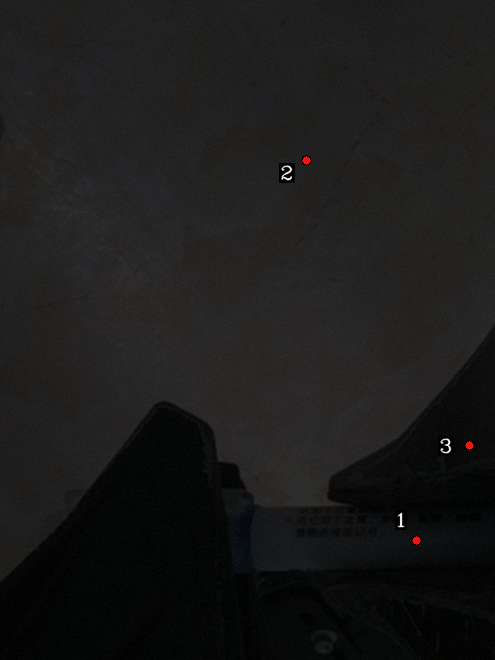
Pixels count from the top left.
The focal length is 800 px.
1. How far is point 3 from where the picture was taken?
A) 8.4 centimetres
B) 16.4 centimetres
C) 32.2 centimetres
A) 8.4 centimetres
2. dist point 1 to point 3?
2.3 centimetres.
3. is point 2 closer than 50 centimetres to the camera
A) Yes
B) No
A) Yes
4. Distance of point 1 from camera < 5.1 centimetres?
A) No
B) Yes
A) No
